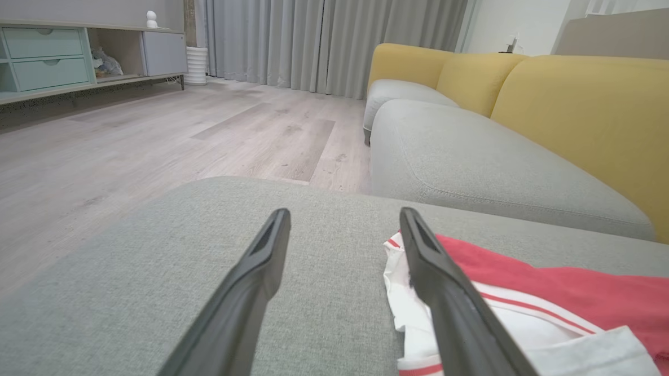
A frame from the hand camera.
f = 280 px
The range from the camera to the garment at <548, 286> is 19 cm.
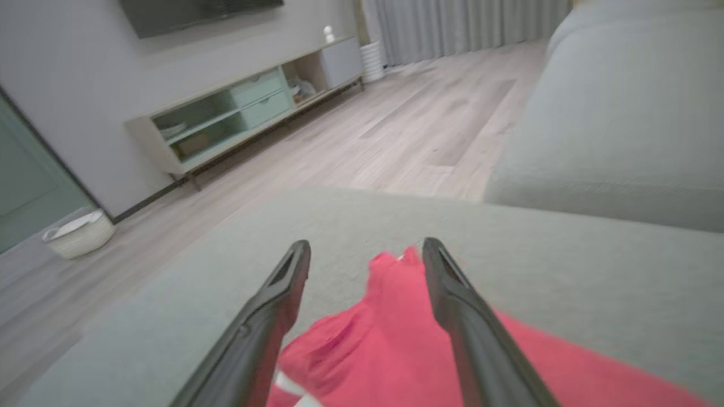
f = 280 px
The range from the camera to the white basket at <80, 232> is 148 cm.
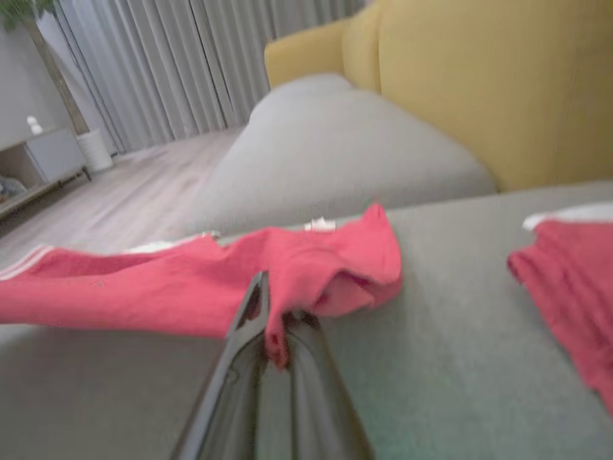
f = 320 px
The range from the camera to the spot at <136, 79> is 325 cm.
